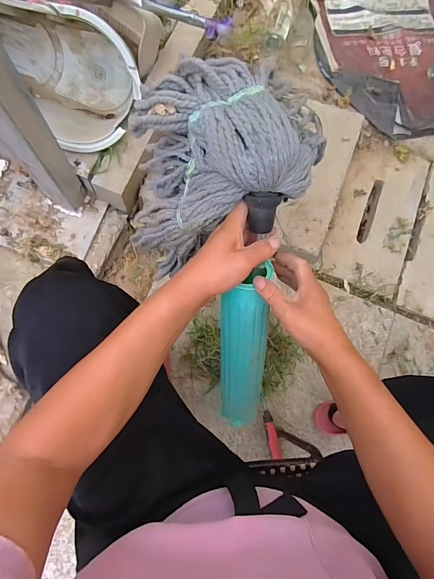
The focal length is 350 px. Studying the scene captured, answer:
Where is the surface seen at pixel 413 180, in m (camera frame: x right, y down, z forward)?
(0.496, -0.275, 0.897)

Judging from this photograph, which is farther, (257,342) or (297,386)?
(297,386)

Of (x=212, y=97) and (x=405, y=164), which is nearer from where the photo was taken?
(x=212, y=97)

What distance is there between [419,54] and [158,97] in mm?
949

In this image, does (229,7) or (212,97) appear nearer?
(212,97)

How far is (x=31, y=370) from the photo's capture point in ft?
1.14

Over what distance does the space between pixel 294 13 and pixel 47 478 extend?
1.16m

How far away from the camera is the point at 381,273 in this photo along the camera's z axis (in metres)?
0.85

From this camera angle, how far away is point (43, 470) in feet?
0.92

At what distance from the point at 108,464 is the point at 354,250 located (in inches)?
28.67

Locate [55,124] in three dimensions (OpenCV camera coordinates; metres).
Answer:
(-0.373, -0.383, 0.822)

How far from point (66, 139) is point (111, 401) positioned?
651mm

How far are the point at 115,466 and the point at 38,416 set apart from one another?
12.0cm

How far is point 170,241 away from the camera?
42.6cm

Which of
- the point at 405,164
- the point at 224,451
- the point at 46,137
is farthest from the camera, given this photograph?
the point at 405,164

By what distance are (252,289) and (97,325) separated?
0.17 m

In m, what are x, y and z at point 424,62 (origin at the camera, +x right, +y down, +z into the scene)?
(0.552, -0.604, 0.943)

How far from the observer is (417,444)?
32.0 cm

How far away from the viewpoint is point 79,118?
876 mm

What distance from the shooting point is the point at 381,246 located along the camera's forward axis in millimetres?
865

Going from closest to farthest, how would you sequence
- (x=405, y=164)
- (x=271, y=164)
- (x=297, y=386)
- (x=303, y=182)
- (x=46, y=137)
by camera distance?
(x=271, y=164) → (x=303, y=182) → (x=46, y=137) → (x=297, y=386) → (x=405, y=164)

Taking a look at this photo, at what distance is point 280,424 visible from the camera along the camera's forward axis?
770 millimetres

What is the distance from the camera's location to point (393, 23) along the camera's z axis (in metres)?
0.96
